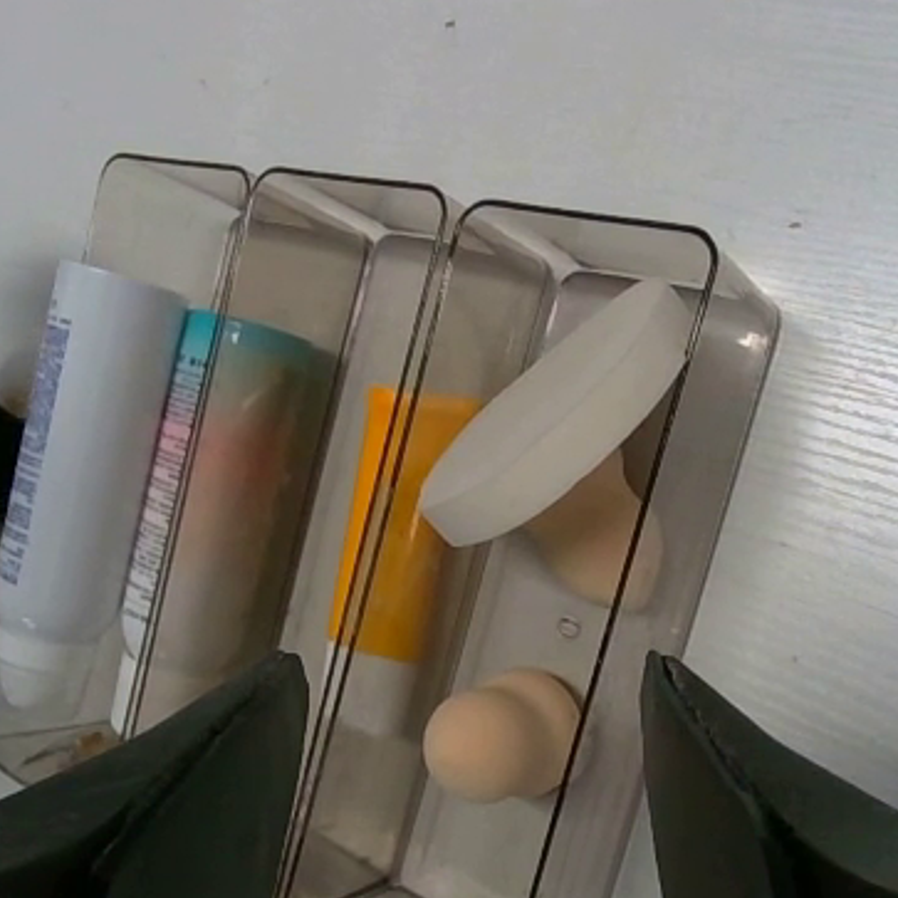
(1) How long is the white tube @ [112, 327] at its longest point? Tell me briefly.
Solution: 15 centimetres end to end.
